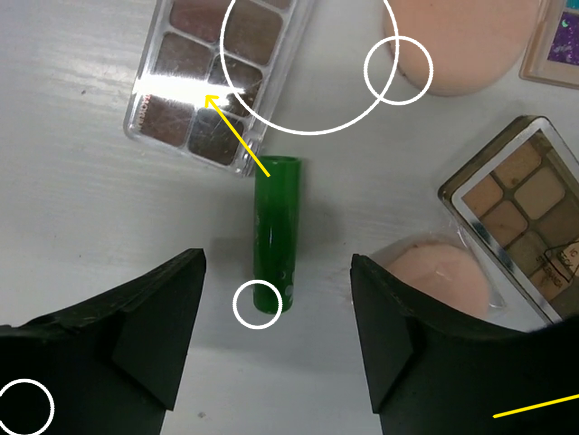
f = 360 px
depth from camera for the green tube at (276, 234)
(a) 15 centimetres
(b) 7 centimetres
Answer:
a
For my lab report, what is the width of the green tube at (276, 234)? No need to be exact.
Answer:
2 centimetres.
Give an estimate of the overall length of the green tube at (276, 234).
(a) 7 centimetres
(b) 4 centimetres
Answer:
a
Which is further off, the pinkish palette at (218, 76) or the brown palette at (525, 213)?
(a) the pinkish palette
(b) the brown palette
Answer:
b
